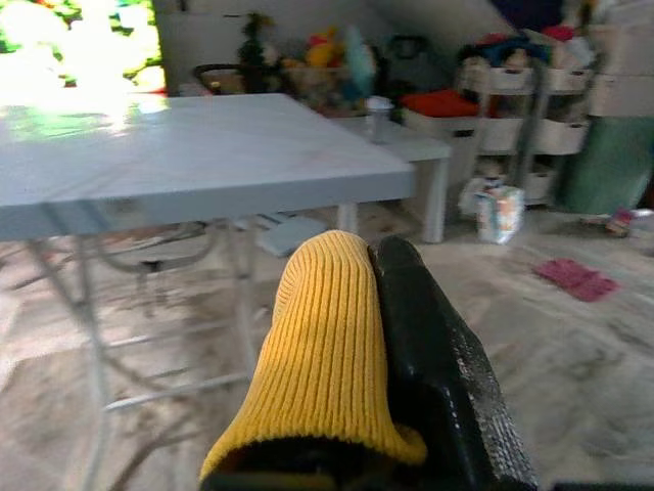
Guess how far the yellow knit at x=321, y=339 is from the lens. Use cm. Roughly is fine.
6

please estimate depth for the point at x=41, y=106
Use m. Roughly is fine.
1.01

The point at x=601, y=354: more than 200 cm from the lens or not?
nope

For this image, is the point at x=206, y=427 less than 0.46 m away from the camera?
nope

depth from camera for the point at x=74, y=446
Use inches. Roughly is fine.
37

